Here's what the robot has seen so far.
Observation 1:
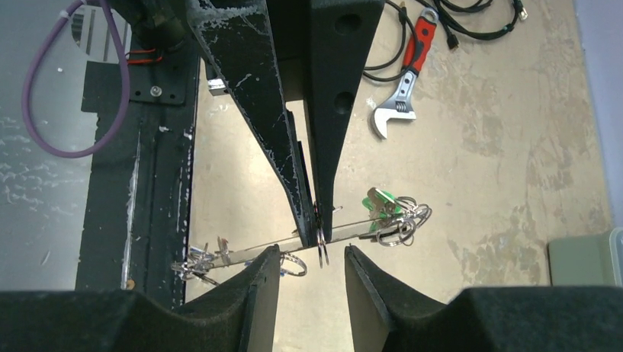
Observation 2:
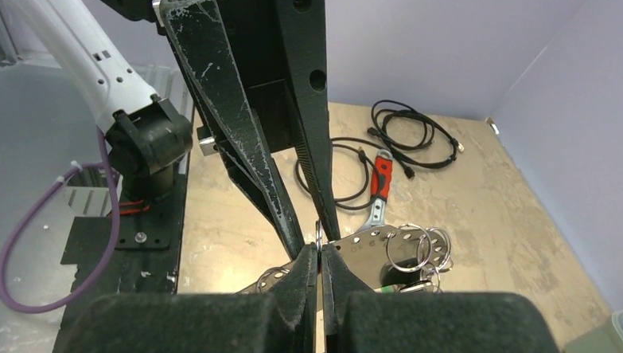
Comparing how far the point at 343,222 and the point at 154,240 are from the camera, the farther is the point at 343,222.
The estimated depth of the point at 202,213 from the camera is 508 mm.
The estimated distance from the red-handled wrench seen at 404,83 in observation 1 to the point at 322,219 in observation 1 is 412 mm.
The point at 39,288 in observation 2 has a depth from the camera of 392 mm.
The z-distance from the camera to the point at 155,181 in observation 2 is 459 mm.
